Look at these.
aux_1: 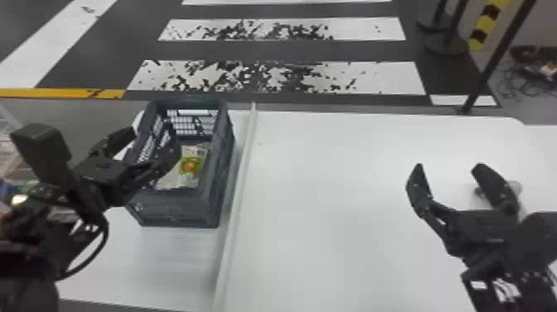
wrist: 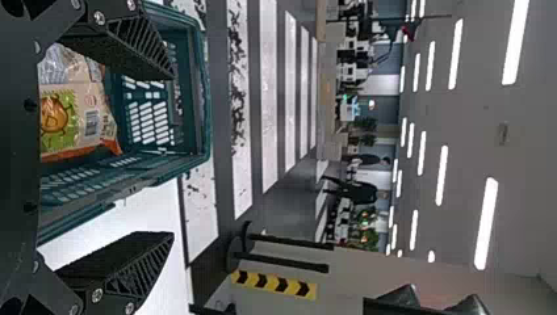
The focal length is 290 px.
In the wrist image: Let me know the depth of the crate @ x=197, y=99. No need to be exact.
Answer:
0.4 metres
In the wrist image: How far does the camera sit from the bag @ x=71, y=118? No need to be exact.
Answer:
0.3 metres
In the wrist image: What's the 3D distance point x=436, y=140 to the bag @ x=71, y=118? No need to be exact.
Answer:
7.4 metres
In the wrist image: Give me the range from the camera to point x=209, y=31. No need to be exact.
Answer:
2.1 metres
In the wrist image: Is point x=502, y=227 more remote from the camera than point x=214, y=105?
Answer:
yes
